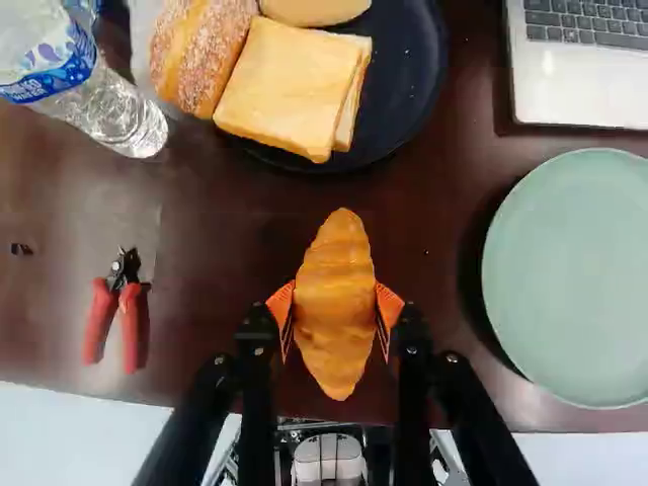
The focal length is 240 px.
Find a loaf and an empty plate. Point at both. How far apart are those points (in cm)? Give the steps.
Loaf: at (198, 56), depth ≈ 18.9 cm
Empty plate: at (576, 272), depth ≈ 23.4 cm
Gap in the image plane ≈ 39.4 cm
Depth gap = 23.4 − 18.9 = 4.5 cm
Distance = √(gap in the image plane² + depth gap²) = √(39.4² + 4.5²) = 39.7 cm
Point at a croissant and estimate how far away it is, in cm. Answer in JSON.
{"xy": [336, 293], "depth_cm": 15.5}
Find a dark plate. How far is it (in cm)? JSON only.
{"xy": [410, 91], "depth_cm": 24.6}
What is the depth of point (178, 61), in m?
0.186
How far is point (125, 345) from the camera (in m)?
0.234
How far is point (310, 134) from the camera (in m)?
0.213
